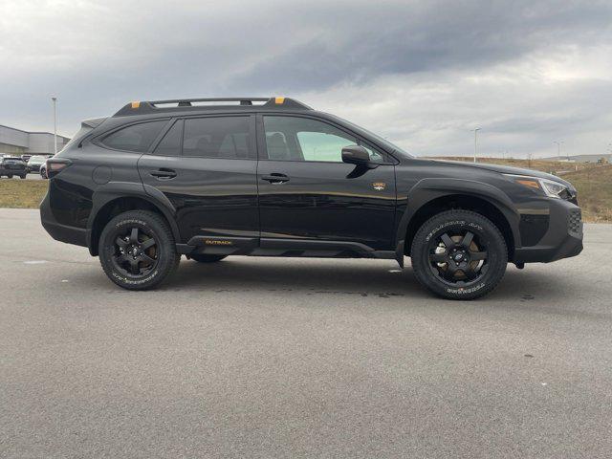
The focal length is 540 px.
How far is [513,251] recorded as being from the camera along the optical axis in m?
4.84

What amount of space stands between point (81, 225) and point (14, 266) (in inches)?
76.3

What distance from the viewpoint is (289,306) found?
4.75m

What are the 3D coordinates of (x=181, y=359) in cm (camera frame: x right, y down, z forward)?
(-78, 81, 340)

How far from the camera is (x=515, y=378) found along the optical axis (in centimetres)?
307

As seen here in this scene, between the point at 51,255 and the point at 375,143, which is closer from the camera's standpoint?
the point at 375,143

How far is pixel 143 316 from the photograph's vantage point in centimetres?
439

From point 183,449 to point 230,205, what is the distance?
3095 mm

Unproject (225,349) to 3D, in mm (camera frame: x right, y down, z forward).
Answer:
(-535, 794, 3574)

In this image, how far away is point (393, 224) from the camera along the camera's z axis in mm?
4914

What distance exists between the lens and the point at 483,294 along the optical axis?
4.85 meters

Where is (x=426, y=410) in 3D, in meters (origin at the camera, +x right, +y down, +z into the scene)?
(0.59, 0.89, 2.65)

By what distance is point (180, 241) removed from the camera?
5266 millimetres

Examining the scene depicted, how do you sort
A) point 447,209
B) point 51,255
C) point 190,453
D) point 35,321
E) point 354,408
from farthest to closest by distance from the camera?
1. point 51,255
2. point 447,209
3. point 35,321
4. point 354,408
5. point 190,453

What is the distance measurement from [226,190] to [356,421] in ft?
10.1

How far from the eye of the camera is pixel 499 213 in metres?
4.90

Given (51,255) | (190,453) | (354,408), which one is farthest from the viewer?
(51,255)

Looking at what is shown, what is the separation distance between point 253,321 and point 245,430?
1817 mm

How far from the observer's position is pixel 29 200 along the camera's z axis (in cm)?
2014

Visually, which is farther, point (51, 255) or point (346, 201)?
point (51, 255)

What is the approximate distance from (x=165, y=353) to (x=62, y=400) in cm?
81

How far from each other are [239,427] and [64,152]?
4.14m
